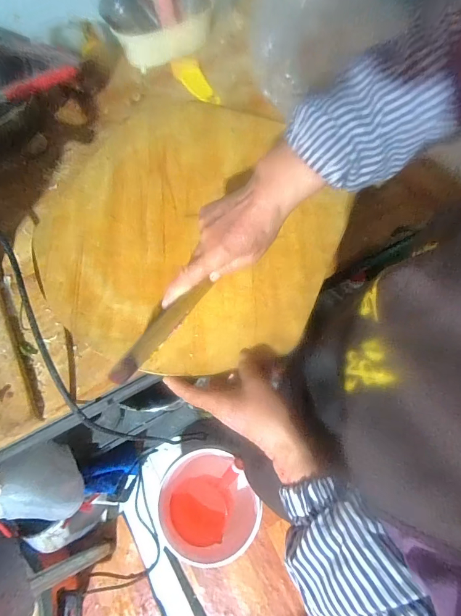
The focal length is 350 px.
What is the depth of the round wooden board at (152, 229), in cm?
45.7
